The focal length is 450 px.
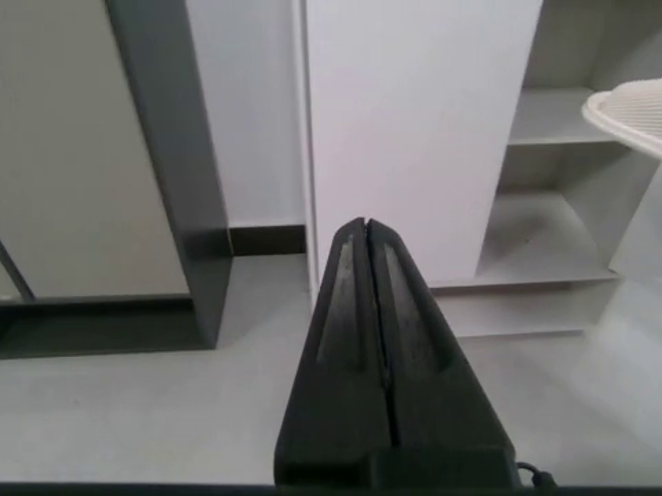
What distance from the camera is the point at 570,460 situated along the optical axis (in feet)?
2.189

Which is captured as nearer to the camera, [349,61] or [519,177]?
[349,61]

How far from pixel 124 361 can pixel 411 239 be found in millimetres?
552

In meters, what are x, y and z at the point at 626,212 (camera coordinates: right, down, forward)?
(0.469, -0.056, 0.709)

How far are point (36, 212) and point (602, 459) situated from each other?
2.945 feet

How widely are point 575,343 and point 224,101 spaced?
788 mm

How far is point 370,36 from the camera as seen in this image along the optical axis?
50.3cm

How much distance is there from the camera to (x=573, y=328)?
827 mm

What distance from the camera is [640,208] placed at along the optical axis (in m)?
0.676

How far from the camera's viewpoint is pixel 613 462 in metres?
0.666

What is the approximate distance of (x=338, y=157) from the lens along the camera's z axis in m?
0.594

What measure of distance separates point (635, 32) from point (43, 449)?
3.704 feet

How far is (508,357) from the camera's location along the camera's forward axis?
2.653ft

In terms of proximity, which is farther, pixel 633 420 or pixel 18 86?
pixel 633 420

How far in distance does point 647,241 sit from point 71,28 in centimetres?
82.5

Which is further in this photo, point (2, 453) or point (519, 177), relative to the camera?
point (519, 177)

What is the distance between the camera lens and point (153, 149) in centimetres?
57.8

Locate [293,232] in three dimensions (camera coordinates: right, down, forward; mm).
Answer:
(-84, -35, 1006)

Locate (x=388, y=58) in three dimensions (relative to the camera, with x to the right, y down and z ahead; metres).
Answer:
(0.066, -0.218, 0.518)

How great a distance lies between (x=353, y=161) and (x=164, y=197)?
0.264 metres

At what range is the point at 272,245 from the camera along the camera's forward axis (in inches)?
40.43
